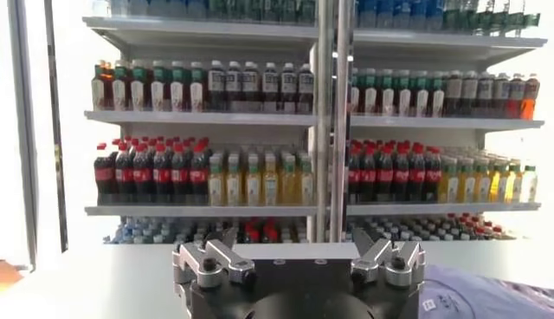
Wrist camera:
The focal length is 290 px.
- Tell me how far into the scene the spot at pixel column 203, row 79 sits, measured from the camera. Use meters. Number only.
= 1.112
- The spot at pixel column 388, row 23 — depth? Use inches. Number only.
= 46.9
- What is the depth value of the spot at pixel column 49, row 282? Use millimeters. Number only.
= 442
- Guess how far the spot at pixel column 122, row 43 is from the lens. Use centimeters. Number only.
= 129.0
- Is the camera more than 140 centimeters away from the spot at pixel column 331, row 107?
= no
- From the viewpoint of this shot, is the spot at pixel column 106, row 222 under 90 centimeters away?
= no
